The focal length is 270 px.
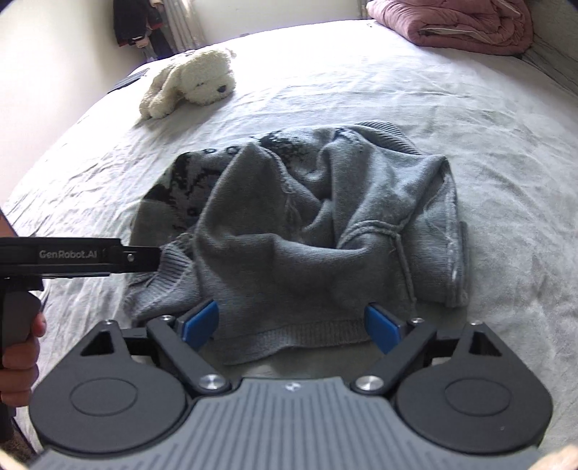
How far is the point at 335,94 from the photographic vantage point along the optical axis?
1.273 feet

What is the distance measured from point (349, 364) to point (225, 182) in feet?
0.50

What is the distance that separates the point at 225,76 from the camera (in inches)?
18.28

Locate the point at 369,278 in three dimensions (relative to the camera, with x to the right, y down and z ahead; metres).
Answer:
(0.047, 0.023, 0.155)

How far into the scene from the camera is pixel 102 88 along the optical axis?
1.52 meters

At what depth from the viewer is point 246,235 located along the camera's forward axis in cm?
18.6

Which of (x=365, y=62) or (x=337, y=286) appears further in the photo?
(x=365, y=62)

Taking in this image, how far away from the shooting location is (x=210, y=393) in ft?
0.17

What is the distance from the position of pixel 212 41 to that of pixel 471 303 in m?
2.71

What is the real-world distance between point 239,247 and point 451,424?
0.529 feet

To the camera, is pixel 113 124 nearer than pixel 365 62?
No

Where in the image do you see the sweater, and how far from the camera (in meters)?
[306, 231], 0.188 meters

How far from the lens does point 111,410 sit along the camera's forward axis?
3.9 cm

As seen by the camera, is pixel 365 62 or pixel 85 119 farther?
pixel 85 119

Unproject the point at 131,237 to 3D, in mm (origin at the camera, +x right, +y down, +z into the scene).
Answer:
(-152, -2, 225)

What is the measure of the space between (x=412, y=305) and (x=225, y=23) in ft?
8.62

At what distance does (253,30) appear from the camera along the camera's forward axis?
5.984 ft

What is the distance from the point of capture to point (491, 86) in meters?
0.35
